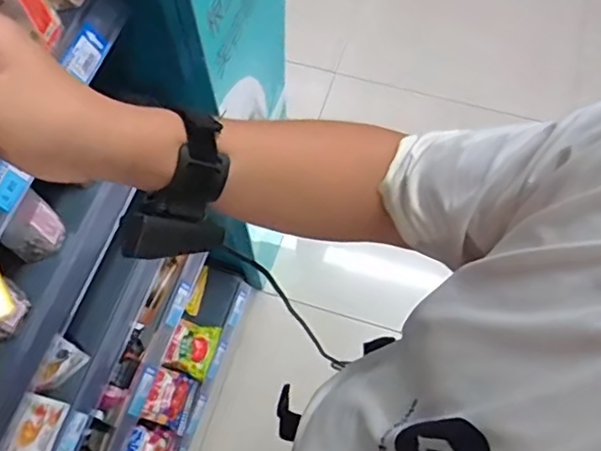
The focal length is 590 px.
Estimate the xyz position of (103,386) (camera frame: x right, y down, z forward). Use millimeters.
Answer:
(-361, 295, 1090)

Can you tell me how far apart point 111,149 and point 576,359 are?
0.267 metres

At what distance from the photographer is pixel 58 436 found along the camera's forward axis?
914 mm

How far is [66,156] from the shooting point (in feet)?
1.106

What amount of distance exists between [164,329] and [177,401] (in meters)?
0.256

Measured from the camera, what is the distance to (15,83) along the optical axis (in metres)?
0.315

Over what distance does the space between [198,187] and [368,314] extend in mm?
1276

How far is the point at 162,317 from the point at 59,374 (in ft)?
0.999

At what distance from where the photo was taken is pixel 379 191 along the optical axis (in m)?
0.449

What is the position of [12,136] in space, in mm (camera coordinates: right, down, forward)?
(-156, -48, 319)

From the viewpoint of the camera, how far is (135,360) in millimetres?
1158

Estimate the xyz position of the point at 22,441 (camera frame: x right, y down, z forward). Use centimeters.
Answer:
(-39.6, 30.7, 84.7)

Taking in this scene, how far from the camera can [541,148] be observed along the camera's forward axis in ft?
1.089

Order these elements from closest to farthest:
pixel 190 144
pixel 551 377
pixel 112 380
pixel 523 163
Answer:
1. pixel 551 377
2. pixel 523 163
3. pixel 190 144
4. pixel 112 380

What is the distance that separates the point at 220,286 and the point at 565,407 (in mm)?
1335

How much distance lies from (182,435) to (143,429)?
0.335 feet

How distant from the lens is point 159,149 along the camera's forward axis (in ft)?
1.206

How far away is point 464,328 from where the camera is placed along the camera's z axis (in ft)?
1.039

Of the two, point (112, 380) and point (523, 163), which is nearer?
point (523, 163)

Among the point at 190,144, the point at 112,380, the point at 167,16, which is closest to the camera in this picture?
the point at 190,144

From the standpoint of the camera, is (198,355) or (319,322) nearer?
(198,355)

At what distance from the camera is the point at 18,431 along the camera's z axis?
84.1 cm

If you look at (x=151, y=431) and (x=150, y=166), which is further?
(x=151, y=431)
